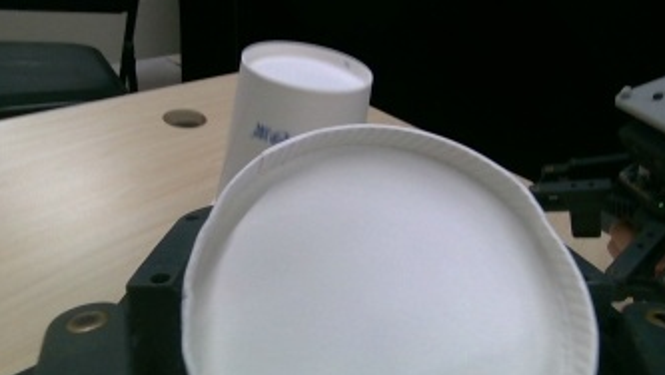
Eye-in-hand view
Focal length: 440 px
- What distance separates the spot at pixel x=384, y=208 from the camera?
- approx. 8.3 cm
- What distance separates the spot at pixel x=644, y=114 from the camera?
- approx. 23.9 cm
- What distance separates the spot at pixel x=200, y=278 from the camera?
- approx. 7.6 cm
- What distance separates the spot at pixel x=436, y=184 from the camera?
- approx. 8.5 cm
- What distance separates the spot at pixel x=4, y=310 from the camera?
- approx. 24.8 cm
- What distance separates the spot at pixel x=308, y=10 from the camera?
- approx. 126.9 cm
